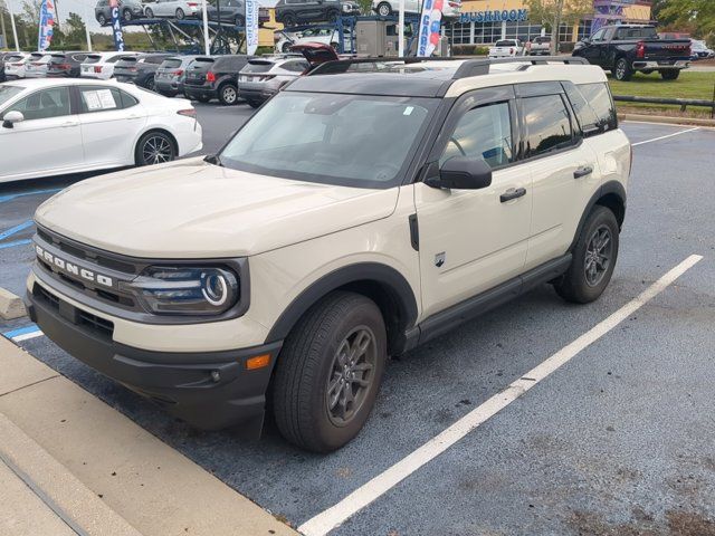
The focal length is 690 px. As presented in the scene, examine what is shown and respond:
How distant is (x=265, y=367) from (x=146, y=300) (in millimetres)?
567

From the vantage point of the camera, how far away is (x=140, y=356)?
285cm

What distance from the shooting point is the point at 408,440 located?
3.54 m

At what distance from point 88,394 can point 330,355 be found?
63.2 inches

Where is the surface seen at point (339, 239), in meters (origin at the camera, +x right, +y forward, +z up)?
(-0.08, 3.17, 0.13)

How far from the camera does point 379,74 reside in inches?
171

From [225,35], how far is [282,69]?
1040 inches

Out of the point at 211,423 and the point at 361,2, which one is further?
the point at 361,2

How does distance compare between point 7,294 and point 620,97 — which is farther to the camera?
point 620,97

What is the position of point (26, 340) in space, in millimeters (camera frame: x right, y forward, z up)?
(-2209, 4625, -481)

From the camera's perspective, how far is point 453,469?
3291mm

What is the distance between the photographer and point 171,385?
2850mm

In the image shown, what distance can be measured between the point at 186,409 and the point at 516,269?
7.82 feet

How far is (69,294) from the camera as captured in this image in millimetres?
3209

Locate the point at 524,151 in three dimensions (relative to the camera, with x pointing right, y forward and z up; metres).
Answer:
(1.07, 4.43, 0.75)

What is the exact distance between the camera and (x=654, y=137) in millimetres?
14641

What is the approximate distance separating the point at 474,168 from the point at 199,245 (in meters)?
1.48

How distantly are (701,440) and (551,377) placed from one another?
92cm

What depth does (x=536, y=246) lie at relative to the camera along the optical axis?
15.0ft

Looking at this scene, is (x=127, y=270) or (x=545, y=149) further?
(x=545, y=149)

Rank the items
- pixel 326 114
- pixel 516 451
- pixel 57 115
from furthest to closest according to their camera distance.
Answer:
pixel 57 115 → pixel 326 114 → pixel 516 451

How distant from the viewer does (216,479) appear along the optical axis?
124 inches

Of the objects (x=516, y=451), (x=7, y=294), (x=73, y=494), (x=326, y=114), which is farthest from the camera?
(x=7, y=294)
